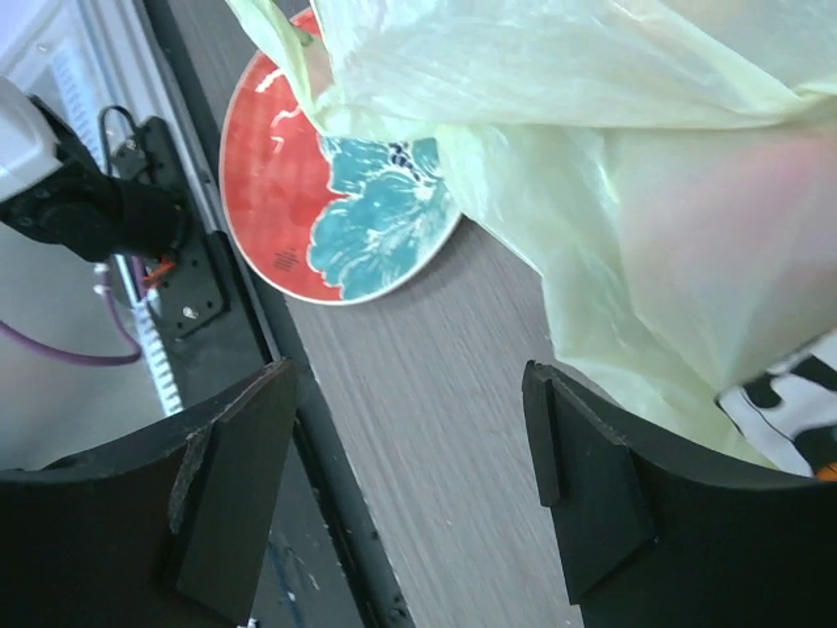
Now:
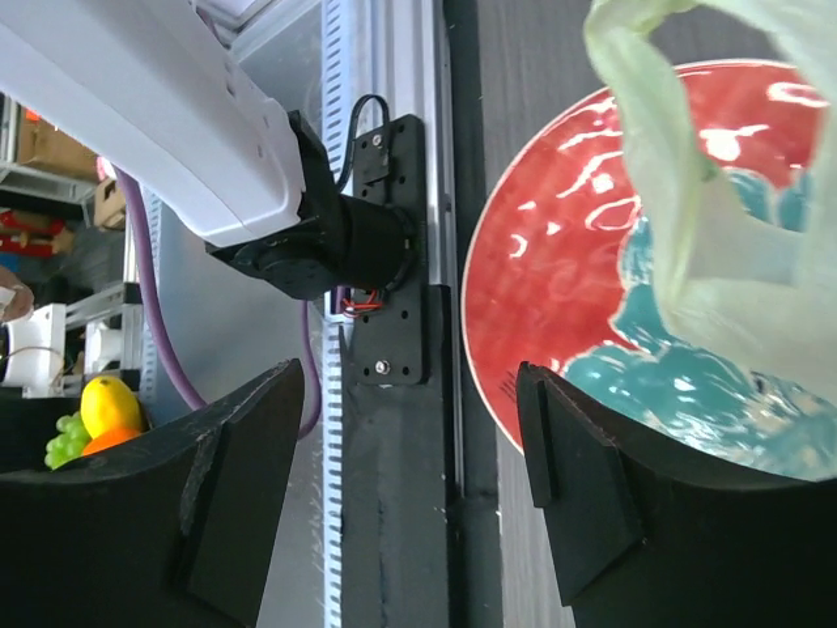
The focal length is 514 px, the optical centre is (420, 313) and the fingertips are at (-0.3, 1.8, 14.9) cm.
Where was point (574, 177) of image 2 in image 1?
[275, 106]
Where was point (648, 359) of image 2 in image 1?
[357, 198]
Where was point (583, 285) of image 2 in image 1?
[305, 173]
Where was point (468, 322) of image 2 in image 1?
[237, 232]
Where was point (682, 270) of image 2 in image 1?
[308, 85]
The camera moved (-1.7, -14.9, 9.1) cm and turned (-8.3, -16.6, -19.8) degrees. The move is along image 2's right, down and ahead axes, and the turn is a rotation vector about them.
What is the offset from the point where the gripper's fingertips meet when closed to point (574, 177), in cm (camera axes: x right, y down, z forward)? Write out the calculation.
Match in image 1: (275, 106)
Lens distortion: small
Without the rotation = (275, 106) rotated by (8.3, 16.6, 19.8) degrees = (515, 5)
Shift in y = 5 − 177 = -172 px
Pixels from centre = 5 − 313 = -308 px
Depth = (focal length × move down − pixels from centre × move ahead) ÷ shift = (514 × (-14.9) − (-308) × 9.1) ÷ (-172) = (-7658.6 − (-2802.8)) ÷ (-172) = -4855.8 ÷ (-172) = 28.2 cm
Right of the camera = (x − centre x) × depth ÷ focal length = (574 − 420) × 28.2 ÷ 514 = 8.4 cm
Down from the camera = (y − centre y) × depth ÷ focal length = (177 − 313) × 28.2 ÷ 514 = -7.5 cm
From the fingertips = (right, down, depth) − fingertips = (8.4, -7.5, 28.2) − (-0.3, 1.8, 14.9) = (8.7, -9.3, 13.3) cm
If I closed now, would that point be between the fingertips? no
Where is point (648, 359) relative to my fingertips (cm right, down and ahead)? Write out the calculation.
Match in image 1: (357, 198)
Lens distortion: small
Without the rotation = (357, 198) rotated by (8.3, 16.6, 19.8) degrees = (564, 125)
Shift in y = 125 − 359 = -234 px
Pixels from centre = 125 − 313 = -188 px
Depth = (focal length × move down − pixels from centre × move ahead) ÷ shift = (514 × (-14.9) − (-188) × 9.1) ÷ (-234) = (-7658.6 − (-1710.8)) ÷ (-234) = -5947.8 ÷ (-234) = 25.4 cm
Right of the camera = (x − centre x) × depth ÷ focal length = (648 − 420) × 25.4 ÷ 514 = 11.3 cm
Down from the camera = (y − centre y) × depth ÷ focal length = (359 − 313) × 25.4 ÷ 514 = 2.3 cm
From the fingertips = (right, down, depth) − fingertips = (11.3, 2.3, 25.4) − (-0.3, 1.8, 14.9) = (11.6, 0.5, 10.5) cm
If I closed now, would that point be between the fingertips? no
